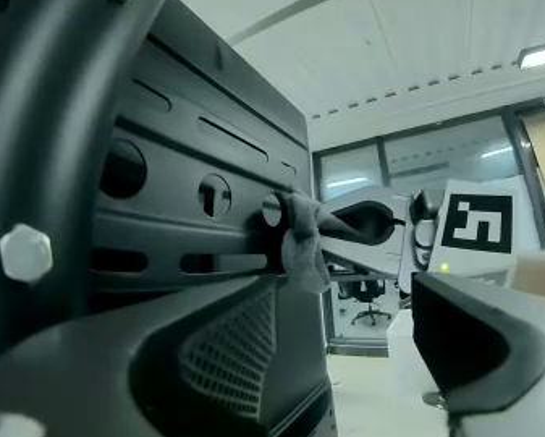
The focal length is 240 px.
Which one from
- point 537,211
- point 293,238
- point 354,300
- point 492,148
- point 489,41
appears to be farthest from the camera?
point 354,300

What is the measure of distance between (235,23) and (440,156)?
268.8 cm

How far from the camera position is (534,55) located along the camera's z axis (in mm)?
820

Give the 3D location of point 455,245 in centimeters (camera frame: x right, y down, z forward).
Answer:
(12.9, 2.6, 14.7)

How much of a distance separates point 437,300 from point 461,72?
294.5cm

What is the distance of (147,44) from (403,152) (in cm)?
318.6

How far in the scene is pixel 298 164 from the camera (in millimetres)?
464

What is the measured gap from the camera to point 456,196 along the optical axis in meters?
0.16

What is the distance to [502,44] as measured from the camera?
1.20m

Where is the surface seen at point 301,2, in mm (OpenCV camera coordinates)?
(93, -1248, 1086)

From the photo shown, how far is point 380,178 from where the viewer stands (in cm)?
287.1

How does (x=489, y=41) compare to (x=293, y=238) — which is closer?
(x=293, y=238)

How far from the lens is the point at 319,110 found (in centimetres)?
280.3

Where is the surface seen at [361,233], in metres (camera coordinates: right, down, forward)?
(0.084, 0.017, 0.228)

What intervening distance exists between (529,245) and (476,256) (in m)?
3.07

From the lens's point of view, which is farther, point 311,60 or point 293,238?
point 311,60

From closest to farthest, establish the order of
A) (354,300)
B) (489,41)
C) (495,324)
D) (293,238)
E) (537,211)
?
1. (495,324)
2. (293,238)
3. (489,41)
4. (537,211)
5. (354,300)

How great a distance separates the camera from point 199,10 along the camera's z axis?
1.09 meters

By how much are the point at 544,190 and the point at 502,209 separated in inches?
122.99

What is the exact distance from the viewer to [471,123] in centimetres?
218.8

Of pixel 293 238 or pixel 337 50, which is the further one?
pixel 337 50

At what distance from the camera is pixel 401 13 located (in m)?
1.21

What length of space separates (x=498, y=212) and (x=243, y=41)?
185.0 centimetres
